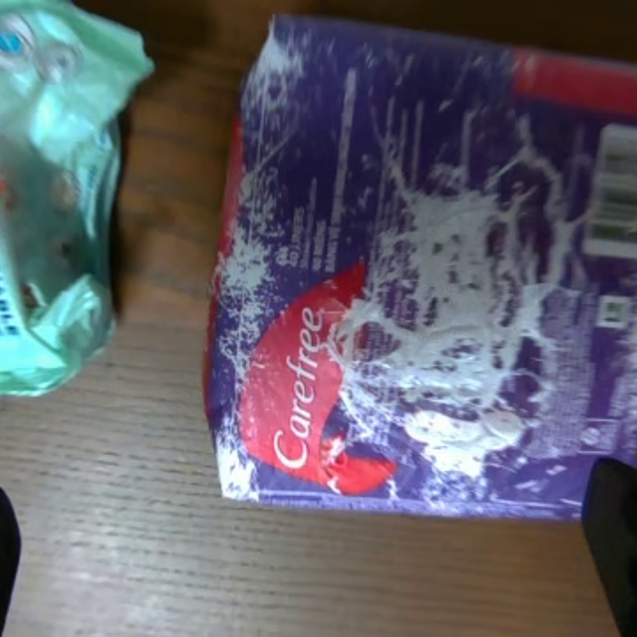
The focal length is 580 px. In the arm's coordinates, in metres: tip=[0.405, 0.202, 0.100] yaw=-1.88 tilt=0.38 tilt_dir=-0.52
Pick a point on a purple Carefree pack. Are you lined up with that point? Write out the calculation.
Purple Carefree pack: pixel (448, 282)
Spot straight below the gripper: (266, 444)
Offset right in the picture ≈ 0.043 m
Offset up in the picture ≈ 0.041 m
Picture right, in the arm's axes = (cos(yaw), sin(yaw)) = (cos(-1.88), sin(-1.88)) = (-0.304, -0.953)
Picture up, in the arm's axes = (-sin(yaw), cos(yaw)) = (0.953, -0.304)
Move = offset right × picture right + offset up × picture up = 0.043 × (-0.304, -0.953) + 0.041 × (0.953, -0.304) = (0.026, -0.053) m
New position = tip + move = (0.405, 0.202) + (0.026, -0.053) = (0.431, 0.149) m
Length of the move = √(0.026² + (-0.053)²) = 0.059 m
Lined up (within 0.02 m)? 0.059 ≥ 0.02, so no
